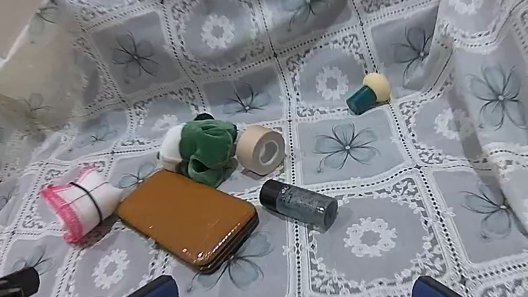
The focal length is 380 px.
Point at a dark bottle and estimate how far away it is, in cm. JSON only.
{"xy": [299, 204], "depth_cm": 32.2}
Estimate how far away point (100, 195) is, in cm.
35.0
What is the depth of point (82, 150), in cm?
49.7
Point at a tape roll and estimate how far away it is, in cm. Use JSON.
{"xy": [261, 149], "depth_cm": 38.1}
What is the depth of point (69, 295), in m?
0.30
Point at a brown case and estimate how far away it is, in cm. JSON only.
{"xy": [188, 221], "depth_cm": 33.2}
